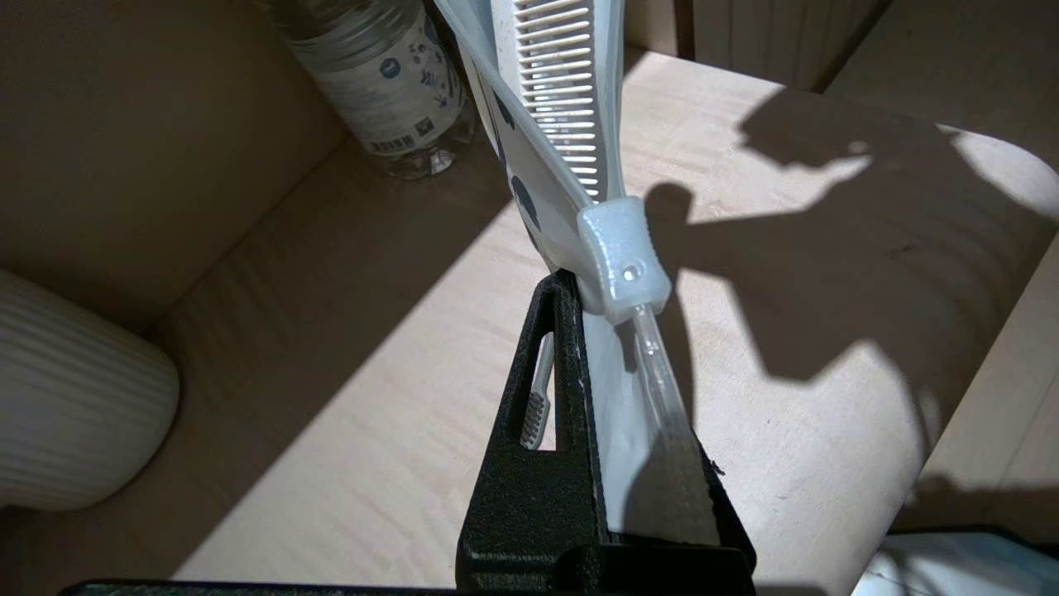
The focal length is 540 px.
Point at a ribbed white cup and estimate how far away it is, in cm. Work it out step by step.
Position in the image: (89, 383)
Edges: (89, 313), (89, 504)
Size in pixels = 504 - 313 = 191 px
True size: about 9.3 cm
Distance from the camera = focal length * true size / size in pixels = 540 * 9.3 / 191 = 26.3 cm
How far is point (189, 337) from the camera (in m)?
0.31
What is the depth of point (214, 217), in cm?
32.5
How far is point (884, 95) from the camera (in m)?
1.24
